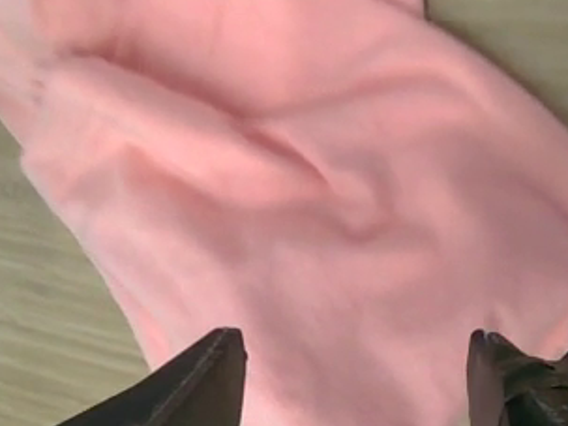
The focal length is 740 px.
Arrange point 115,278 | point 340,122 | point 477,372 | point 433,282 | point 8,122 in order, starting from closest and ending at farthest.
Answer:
point 477,372
point 433,282
point 340,122
point 115,278
point 8,122

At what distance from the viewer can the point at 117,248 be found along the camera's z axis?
289 millimetres

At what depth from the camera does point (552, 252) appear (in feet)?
0.782

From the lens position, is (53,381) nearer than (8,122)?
No

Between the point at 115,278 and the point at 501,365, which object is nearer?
the point at 501,365

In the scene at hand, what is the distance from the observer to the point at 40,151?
1.020ft

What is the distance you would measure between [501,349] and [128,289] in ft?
0.635

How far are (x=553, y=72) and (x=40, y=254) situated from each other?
0.277 m

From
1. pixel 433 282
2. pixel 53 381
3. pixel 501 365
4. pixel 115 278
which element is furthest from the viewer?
pixel 53 381

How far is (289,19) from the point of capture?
28.4 centimetres

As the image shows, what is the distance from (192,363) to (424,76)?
17.4 centimetres

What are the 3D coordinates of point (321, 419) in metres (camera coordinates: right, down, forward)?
(0.012, 0.066, 0.230)

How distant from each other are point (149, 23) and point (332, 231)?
0.396 ft

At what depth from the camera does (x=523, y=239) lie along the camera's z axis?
24.0 centimetres

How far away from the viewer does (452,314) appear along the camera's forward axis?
23.6 cm

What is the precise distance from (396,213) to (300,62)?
0.245 feet

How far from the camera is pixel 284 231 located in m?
0.260

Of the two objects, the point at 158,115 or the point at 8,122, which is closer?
the point at 158,115

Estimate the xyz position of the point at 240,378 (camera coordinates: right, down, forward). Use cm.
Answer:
(-0.8, 3.2, 14.2)

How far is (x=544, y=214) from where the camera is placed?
24.4 cm

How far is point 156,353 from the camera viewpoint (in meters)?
0.325

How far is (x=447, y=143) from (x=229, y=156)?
0.078 metres

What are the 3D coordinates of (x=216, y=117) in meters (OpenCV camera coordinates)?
(-0.024, -0.035, 0.277)
